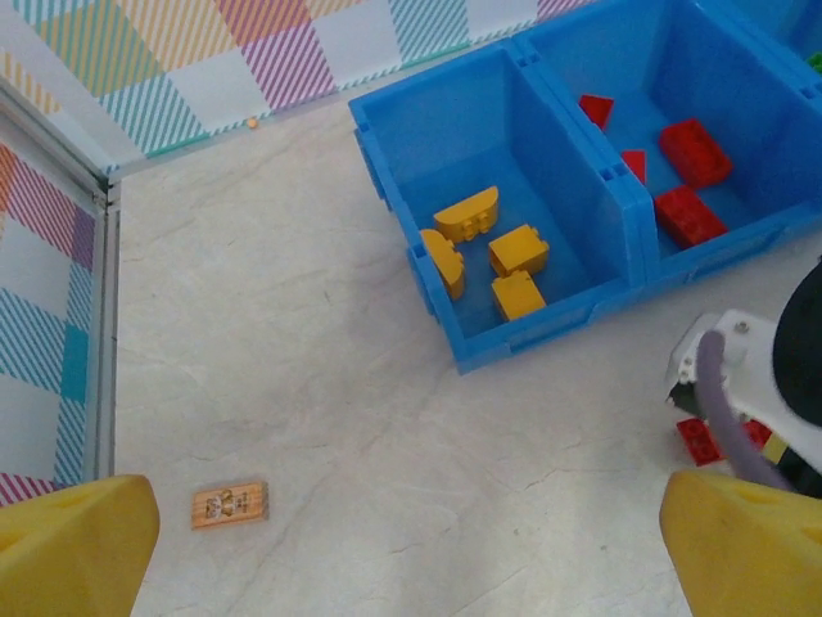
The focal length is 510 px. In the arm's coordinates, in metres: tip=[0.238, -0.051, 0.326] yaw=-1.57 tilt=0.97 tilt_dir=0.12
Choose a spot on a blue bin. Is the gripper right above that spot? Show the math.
Blue bin: pixel (540, 328)
Where the gripper would land: (481, 563)
Error right in the picture ~ 0.058 m
Error up in the picture ~ 0.157 m
Picture right, in the arm's axes = (cos(yaw), sin(yaw)) = (cos(-1.57), sin(-1.57)) = (0.001, -1.000)
Picture up, in the arm's axes = (-sin(yaw), cos(yaw)) = (1.000, 0.001)
Move = error right * picture right + error up * picture up = 0.058 * (0.001, -1.000) + 0.157 * (1.000, 0.001) = (0.157, -0.058) m
Target = tip + move = (0.238, -0.051) + (0.157, -0.058) = (0.395, -0.109) m
Distance to move = sqrt(0.157**2 + (-0.058)**2) = 0.167 m
Lined up (within 0.02 m)? 0.167 >= 0.02, so no
